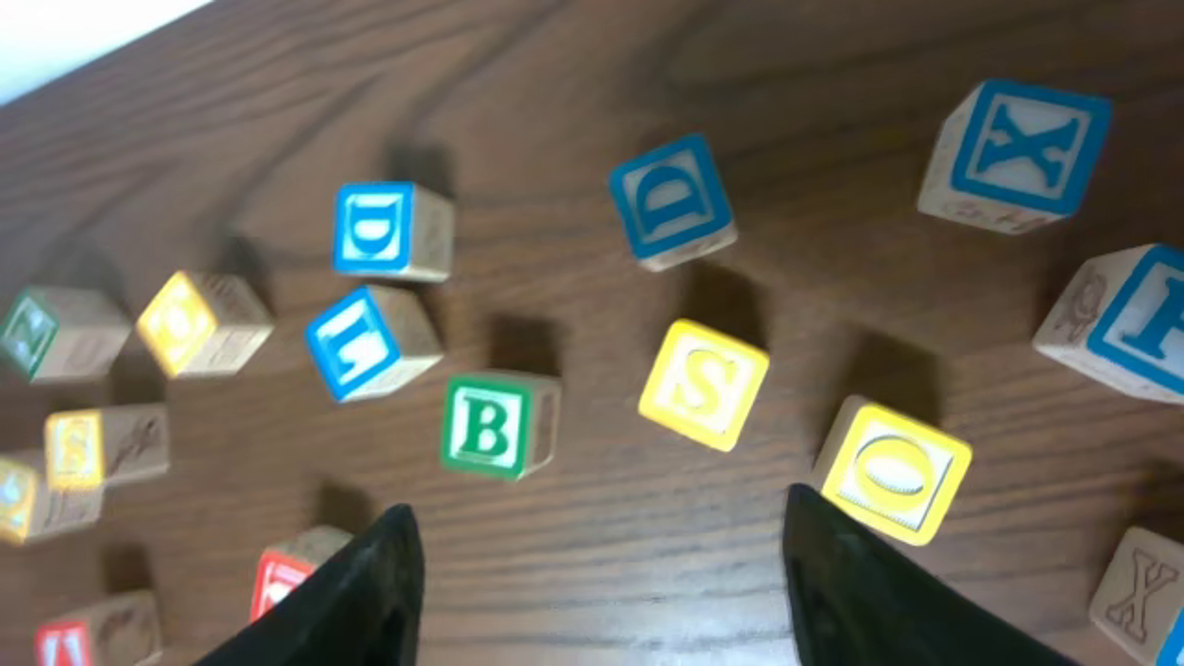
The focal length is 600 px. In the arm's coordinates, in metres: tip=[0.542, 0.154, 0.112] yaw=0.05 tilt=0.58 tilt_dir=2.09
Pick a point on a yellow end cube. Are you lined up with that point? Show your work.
Yellow end cube: pixel (76, 463)
Spot straight below the gripper: (683, 458)
Offset right in the image ≈ -0.243 m
Offset up in the image ≈ -0.009 m
Image right, in the arm's axes = (cos(yaw), sin(yaw)) = (cos(0.05), sin(0.05)) = (0.999, 0.050)
Image up, in the arm's axes = (-sin(yaw), cos(yaw)) = (-0.050, 0.999)
Move = offset right × image right + offset up × image up = -0.243 × (0.999, 0.050) + (-0.009) × (-0.050, 0.999) = (-0.242, -0.021) m
Target = tip + move = (0.542, 0.154) + (-0.242, -0.021) = (0.300, 0.133) m
Distance to move = √((-0.242)² + (-0.021)²) = 0.243 m
Lined up (within 0.02 m)? 0.243 ≥ 0.02, so no
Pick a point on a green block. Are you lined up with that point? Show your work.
Green block: pixel (500, 404)
Spot straight below the gripper: (683, 458)
Offset right in the image ≈ -0.053 m
Offset up in the image ≈ 0.019 m
Image right, in the arm's axes = (cos(yaw), sin(yaw)) = (cos(0.05), sin(0.05)) = (0.999, 0.050)
Image up, in the arm's axes = (-sin(yaw), cos(yaw)) = (-0.050, 0.999)
Move = offset right × image right + offset up × image up = -0.053 × (0.999, 0.050) + 0.019 × (-0.050, 0.999) = (-0.054, 0.016) m
Target = tip + move = (0.542, 0.154) + (-0.054, 0.016) = (0.488, 0.170) m
Distance to move = √((-0.054)² + 0.016²) = 0.056 m
Lined up (within 0.02 m)? 0.056 ≥ 0.02, so no
